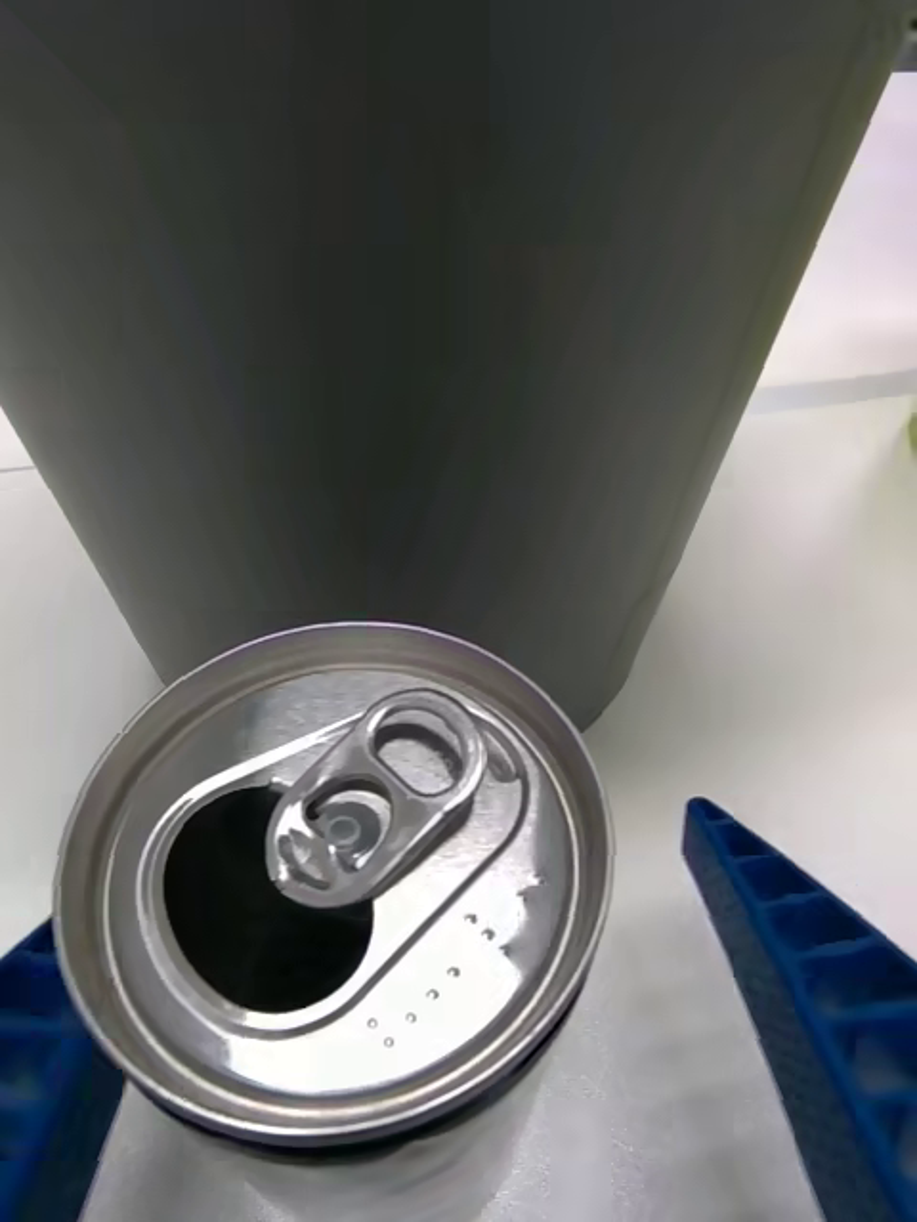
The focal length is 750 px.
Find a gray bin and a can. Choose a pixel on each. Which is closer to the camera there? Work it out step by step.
Gray bin: pixel (507, 329), depth ≈ 10.0 cm
Can: pixel (325, 888), depth ≈ 7.1 cm
Comparison: 7.1 < 10.0
Closer to the camera: can
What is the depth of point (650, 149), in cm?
8.7
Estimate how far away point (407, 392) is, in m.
0.104
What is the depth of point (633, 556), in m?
0.154
